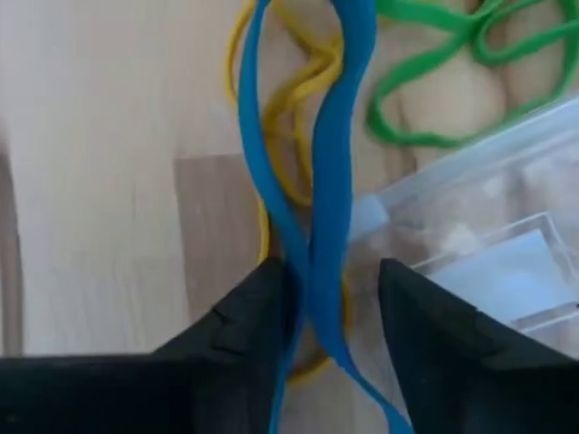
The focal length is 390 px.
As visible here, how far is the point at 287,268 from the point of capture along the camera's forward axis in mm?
106

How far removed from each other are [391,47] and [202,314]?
9.2cm

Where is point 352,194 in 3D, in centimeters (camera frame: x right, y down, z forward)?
(1.8, -0.6, 10.9)

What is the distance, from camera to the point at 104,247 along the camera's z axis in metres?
0.108

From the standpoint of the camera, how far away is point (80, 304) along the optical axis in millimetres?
108

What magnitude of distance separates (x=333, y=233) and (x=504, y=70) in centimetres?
6.9

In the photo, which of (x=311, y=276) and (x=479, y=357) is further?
(x=311, y=276)

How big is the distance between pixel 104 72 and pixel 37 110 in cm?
2.0

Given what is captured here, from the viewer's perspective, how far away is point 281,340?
0.091m

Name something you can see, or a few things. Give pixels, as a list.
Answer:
- blue band [332, 157]

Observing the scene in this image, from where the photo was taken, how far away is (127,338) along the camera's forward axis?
109 mm

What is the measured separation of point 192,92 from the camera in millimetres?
109

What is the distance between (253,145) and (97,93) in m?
0.045

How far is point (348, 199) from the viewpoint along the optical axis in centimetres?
10.6

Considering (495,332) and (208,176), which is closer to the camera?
(495,332)

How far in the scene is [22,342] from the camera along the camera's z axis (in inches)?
4.25

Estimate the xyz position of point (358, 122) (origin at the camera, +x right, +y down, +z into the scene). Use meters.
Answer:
(0.019, -0.026, 0.109)
